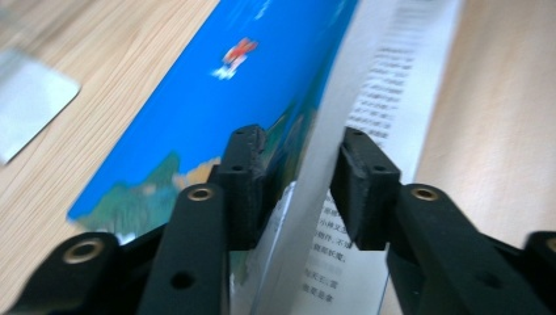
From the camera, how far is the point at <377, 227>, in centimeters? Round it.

roughly 8 centimeters

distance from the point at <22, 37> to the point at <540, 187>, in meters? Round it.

roughly 0.46 meters

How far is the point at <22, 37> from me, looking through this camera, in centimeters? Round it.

roughly 30 centimeters

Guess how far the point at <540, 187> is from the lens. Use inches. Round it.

roughly 6 inches

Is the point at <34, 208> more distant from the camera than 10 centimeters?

yes

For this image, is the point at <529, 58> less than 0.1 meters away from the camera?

no

